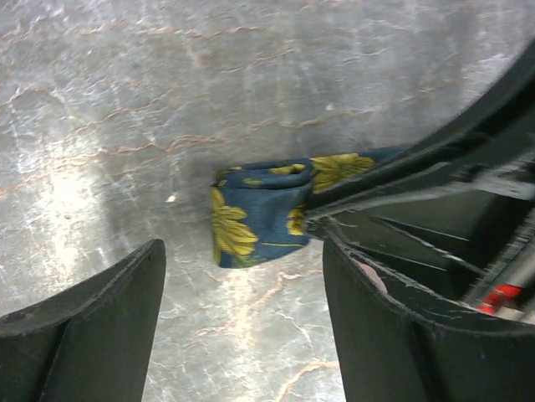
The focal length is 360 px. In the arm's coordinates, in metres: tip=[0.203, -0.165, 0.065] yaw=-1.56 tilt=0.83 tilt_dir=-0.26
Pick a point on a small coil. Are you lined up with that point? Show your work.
Small coil: pixel (256, 218)
Going straight down, the gripper lands at: (230, 238)
Error right in the picture ≈ 0.012 m
Error up in the picture ≈ 0.009 m
Picture right, in the arm's axes = (cos(yaw), sin(yaw)) = (cos(-1.56), sin(-1.56)) = (0.011, -1.000)
Picture up, in the arm's axes = (-sin(yaw), cos(yaw)) = (1.000, 0.011)
Move = error right * picture right + error up * picture up = 0.012 * (0.011, -1.000) + 0.009 * (1.000, 0.011) = (0.009, -0.012) m
Goal = tip + move = (0.203, -0.165) + (0.009, -0.012) = (0.212, -0.177) m
Length of the move = sqrt(0.009^2 + (-0.012)^2) = 0.015 m
Lined up (within 0.02 m)? 0.015 < 0.02, so yes
